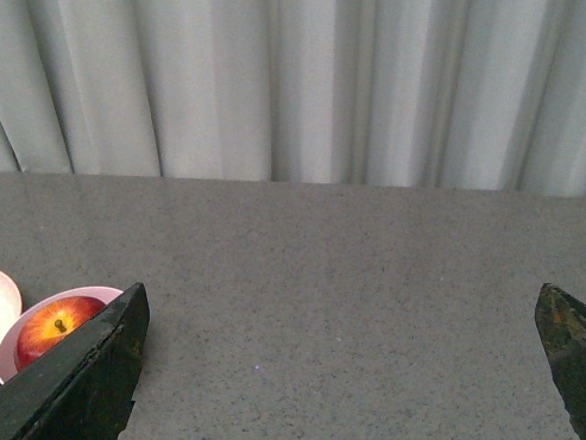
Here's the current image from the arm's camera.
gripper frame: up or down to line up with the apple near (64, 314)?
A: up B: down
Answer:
B
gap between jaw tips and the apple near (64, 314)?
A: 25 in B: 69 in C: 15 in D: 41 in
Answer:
C
